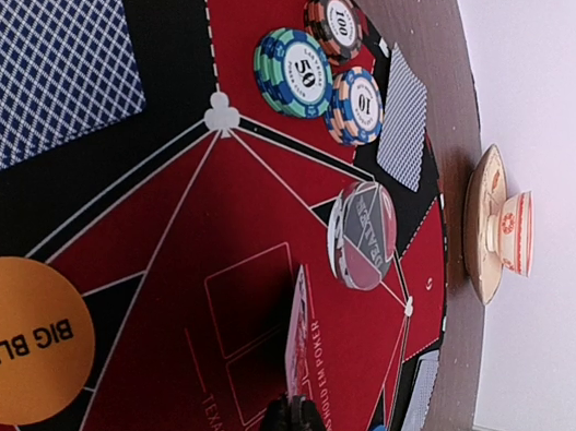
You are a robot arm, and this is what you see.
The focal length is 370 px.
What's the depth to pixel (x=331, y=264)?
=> About 0.185 metres from the camera.
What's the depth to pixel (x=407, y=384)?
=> About 0.278 metres from the camera.
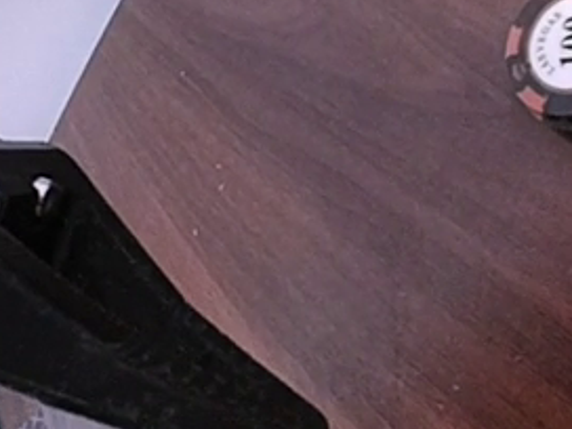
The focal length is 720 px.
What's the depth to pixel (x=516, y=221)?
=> About 0.169 metres from the camera.
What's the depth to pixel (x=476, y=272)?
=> About 0.173 metres from the camera.
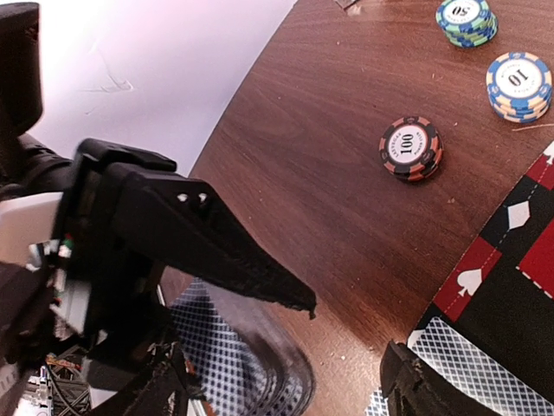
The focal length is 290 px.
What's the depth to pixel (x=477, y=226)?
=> About 0.132 metres from the camera.
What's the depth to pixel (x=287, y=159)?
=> About 0.260 metres from the camera.
